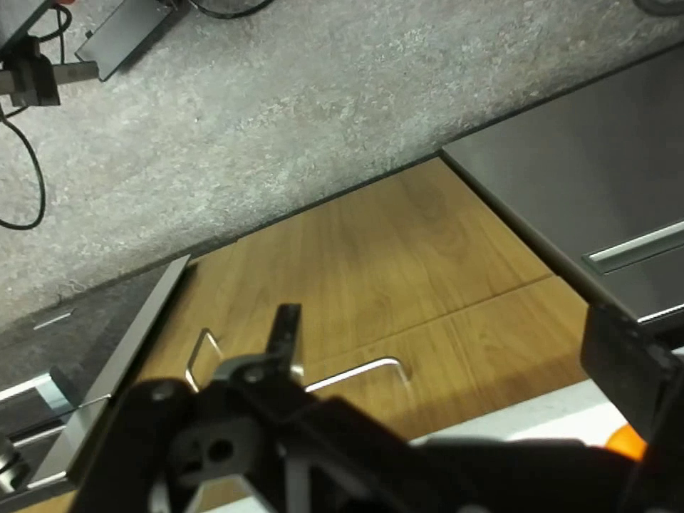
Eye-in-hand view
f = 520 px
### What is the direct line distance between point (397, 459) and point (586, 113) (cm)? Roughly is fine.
97

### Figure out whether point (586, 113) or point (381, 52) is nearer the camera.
point (586, 113)

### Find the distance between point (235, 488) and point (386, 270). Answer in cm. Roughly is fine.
34

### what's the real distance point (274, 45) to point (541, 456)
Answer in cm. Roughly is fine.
110

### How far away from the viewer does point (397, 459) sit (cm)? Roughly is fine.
8

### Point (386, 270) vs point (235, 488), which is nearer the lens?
point (235, 488)

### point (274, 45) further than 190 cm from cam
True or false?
false

